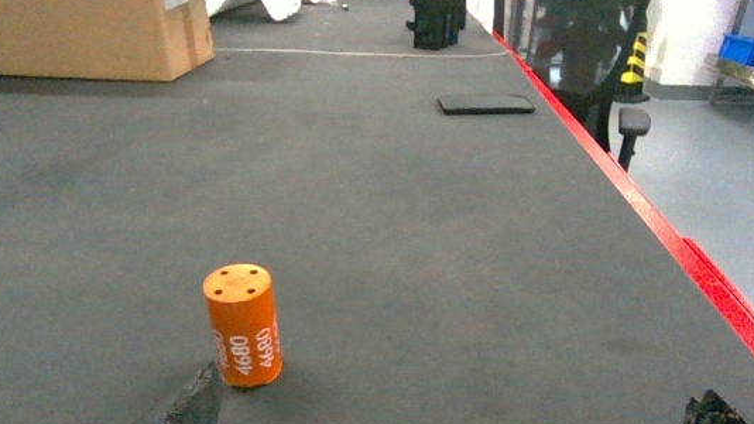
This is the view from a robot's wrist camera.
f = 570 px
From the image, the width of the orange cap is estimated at 1.7 inches.
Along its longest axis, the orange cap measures 3.5 inches.
